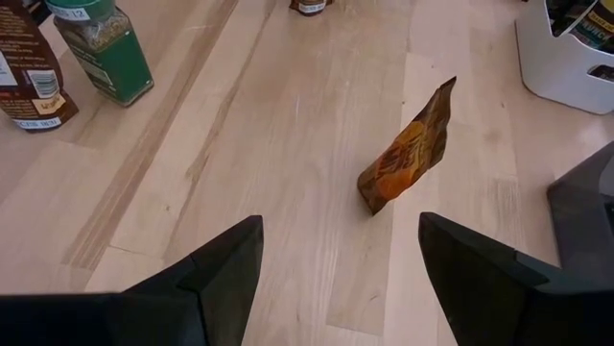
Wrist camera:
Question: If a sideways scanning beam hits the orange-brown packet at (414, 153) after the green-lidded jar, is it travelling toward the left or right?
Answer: Right

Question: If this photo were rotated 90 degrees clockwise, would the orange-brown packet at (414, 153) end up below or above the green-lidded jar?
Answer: Below

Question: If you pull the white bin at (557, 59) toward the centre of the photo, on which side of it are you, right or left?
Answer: Left

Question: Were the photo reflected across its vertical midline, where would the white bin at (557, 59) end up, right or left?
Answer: Left

